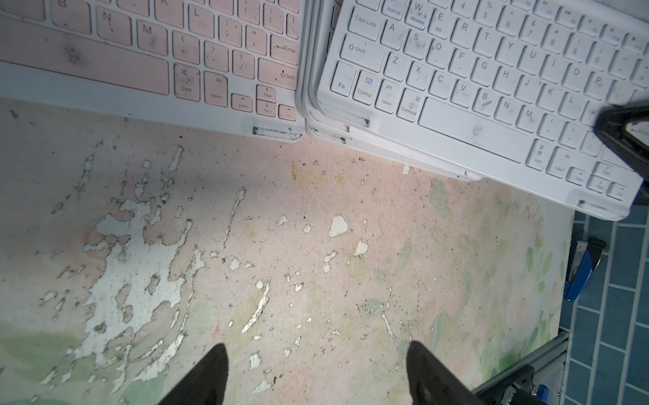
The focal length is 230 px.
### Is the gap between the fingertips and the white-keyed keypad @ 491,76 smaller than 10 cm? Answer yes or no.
no

